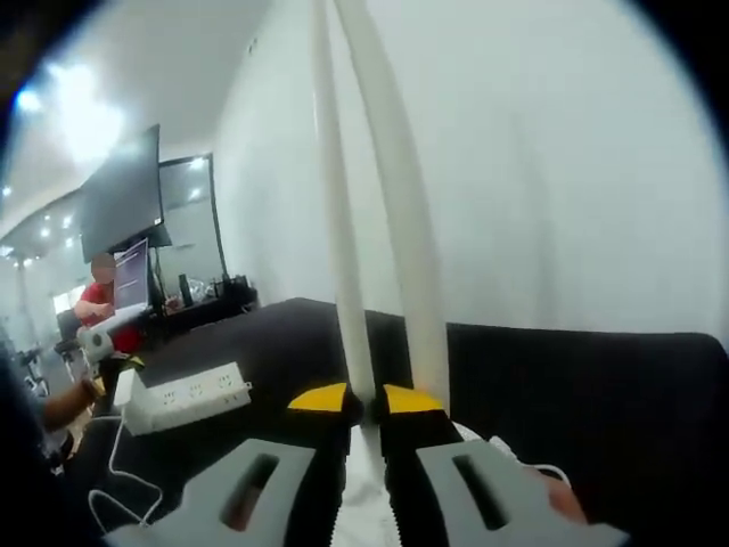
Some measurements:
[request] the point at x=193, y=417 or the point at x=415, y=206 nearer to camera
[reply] Should be the point at x=415, y=206.
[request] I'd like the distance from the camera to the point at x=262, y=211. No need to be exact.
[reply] 1.07 m or so.
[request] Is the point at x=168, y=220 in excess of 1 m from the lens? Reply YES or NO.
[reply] YES
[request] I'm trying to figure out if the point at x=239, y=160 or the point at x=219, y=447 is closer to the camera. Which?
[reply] That's the point at x=219, y=447.
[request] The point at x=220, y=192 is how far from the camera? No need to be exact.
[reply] I'd estimate 1.96 m.
